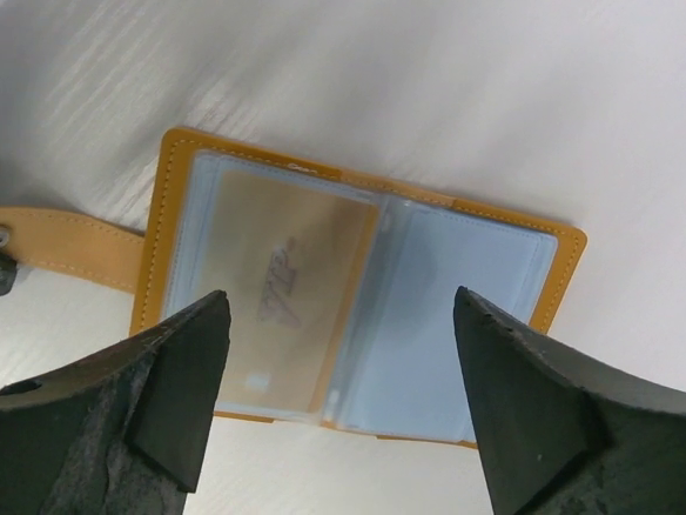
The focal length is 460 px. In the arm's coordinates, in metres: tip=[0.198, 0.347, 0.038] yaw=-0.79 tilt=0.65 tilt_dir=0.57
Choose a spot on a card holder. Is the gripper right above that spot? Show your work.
Card holder: at (340, 267)
Spot straight below the gripper: (335, 281)
Error right in the image ≈ 0.001 m
Error up in the image ≈ 0.006 m
Image right, in the arm's axes = (cos(yaw), sin(yaw)) = (cos(-0.79), sin(-0.79)) = (0.704, -0.710)
Image up, in the arm's axes = (-sin(yaw), cos(yaw)) = (0.710, 0.704)
Move = error right × image right + error up × image up = 0.001 × (0.704, -0.710) + 0.006 × (0.710, 0.704) = (0.005, 0.004) m
New position = tip + move = (0.198, 0.347) + (0.005, 0.004) = (0.203, 0.351) m
Distance to move = √(0.005² + 0.004²) = 0.006 m
Lined up (within 0.02 m)? 0.006 < 0.02, so yes
